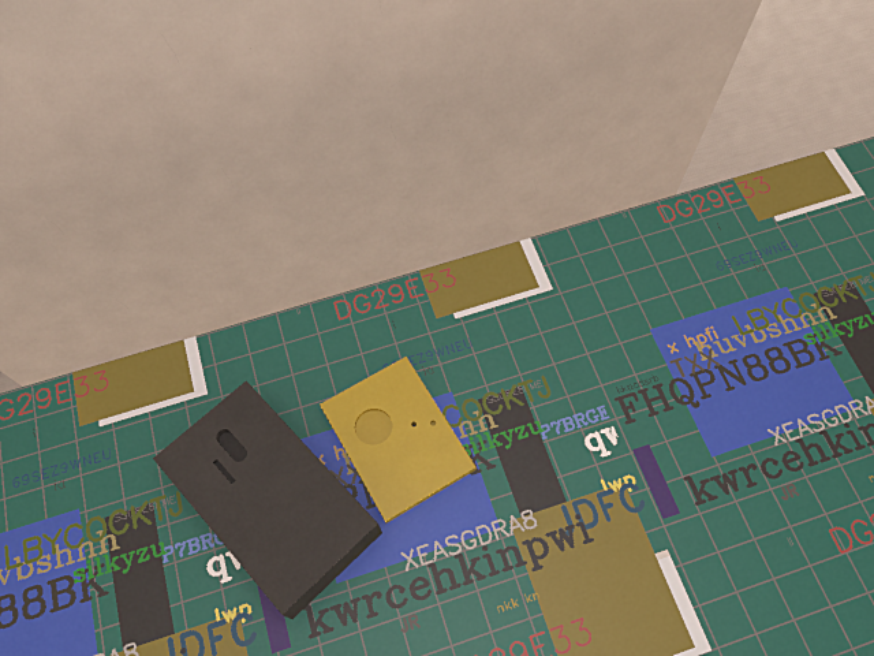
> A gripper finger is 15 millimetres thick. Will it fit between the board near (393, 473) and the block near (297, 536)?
nope
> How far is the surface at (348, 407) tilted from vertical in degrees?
90
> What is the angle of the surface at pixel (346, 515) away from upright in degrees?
90
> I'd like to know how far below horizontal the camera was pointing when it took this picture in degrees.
65
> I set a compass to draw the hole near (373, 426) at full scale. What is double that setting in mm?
33
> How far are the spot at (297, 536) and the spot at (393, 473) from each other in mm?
98
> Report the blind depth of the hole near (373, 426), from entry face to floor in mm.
5
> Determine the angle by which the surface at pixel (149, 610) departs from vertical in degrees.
90
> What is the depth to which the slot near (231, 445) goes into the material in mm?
9
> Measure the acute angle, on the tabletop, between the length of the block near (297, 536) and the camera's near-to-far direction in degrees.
41
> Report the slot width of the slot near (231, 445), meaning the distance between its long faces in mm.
13
